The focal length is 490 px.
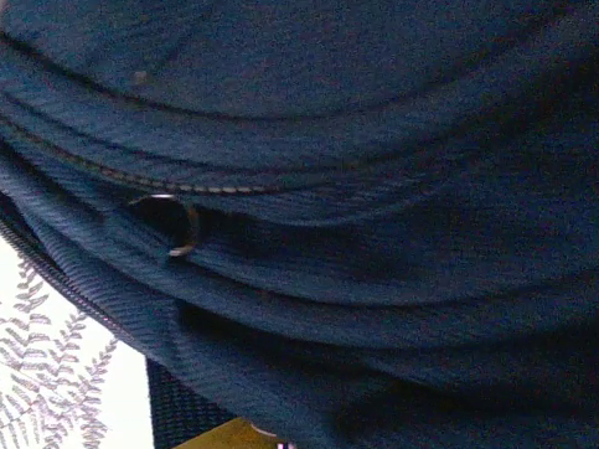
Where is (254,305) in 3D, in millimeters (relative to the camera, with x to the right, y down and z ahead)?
(-7, 12, 72)

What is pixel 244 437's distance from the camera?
76mm

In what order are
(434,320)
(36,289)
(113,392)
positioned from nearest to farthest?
1. (434,320)
2. (113,392)
3. (36,289)

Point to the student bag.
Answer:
(381, 102)

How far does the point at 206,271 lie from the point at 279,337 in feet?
0.05

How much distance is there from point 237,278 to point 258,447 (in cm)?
2.6

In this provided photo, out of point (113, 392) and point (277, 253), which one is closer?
point (277, 253)

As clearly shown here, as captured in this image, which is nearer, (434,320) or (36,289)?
(434,320)

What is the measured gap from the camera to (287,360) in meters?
0.07

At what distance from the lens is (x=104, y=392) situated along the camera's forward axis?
165 mm

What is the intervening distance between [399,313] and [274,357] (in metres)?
0.02

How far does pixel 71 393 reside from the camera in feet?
0.56

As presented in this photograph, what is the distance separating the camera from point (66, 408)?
16.8 cm

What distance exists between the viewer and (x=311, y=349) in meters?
0.07

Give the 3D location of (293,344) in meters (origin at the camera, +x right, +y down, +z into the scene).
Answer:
(-0.001, 0.018, 0.070)

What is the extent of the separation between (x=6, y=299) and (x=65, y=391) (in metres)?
0.05

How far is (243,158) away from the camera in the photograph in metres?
0.07

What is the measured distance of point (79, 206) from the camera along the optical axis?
3.06 inches
